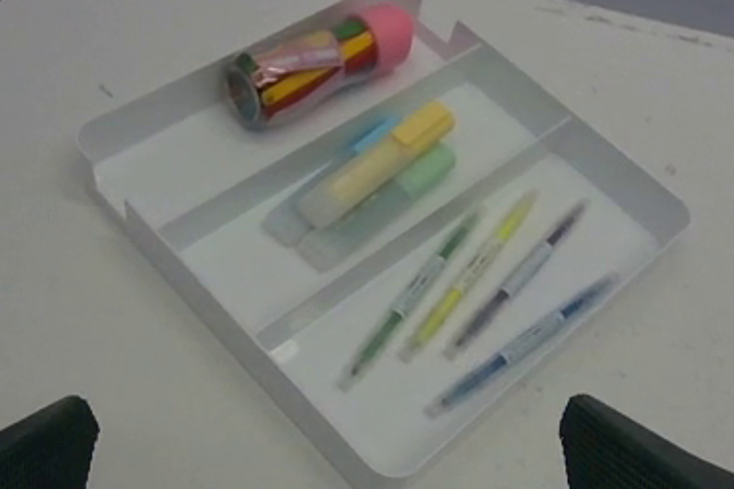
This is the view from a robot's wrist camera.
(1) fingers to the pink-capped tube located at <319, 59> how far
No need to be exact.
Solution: approx. 0.37 m
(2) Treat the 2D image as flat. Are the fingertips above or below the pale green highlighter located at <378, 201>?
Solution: below
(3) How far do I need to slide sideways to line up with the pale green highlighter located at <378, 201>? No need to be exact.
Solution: right by 0.02 m
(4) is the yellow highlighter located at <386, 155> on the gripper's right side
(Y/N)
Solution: Y
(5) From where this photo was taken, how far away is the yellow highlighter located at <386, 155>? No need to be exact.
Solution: approx. 0.45 m
